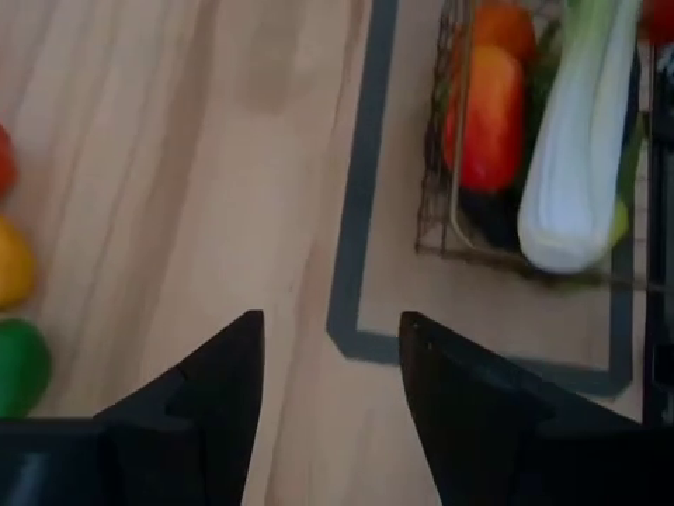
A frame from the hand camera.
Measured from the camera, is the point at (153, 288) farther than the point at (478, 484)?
Yep.
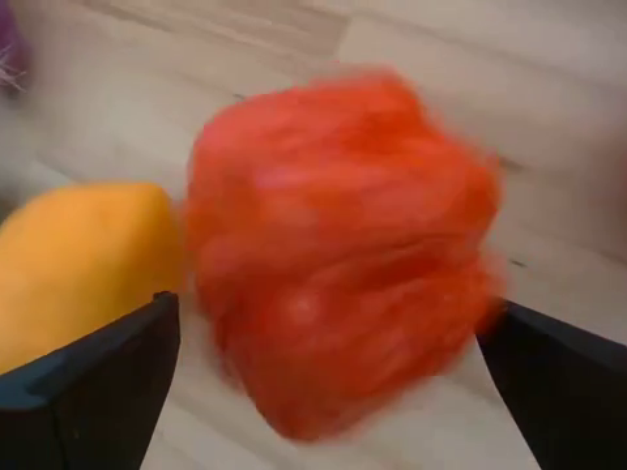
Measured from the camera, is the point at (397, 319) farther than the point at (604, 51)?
Nope.
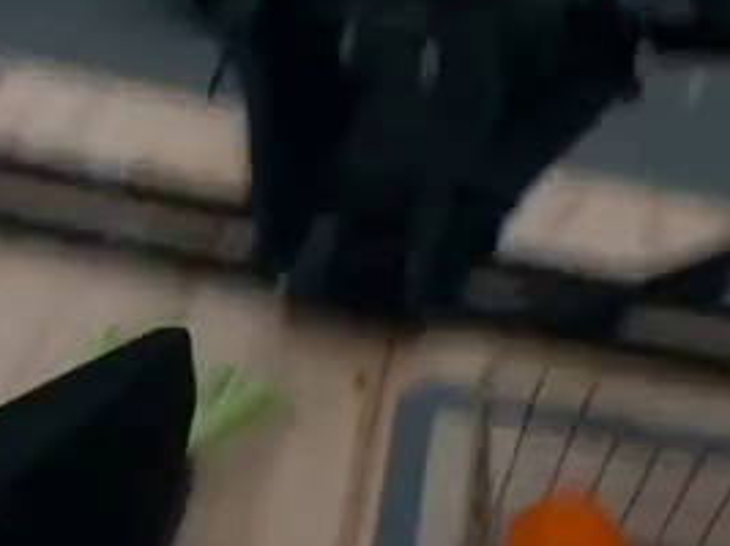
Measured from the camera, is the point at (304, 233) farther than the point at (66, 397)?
Yep.
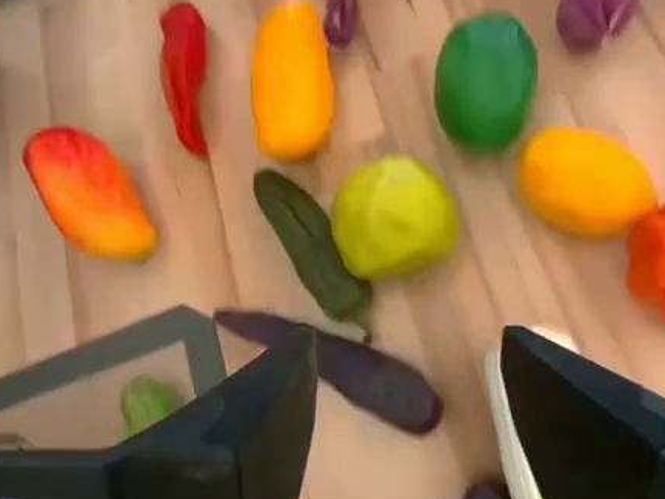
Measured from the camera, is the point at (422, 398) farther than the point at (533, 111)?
Nope.
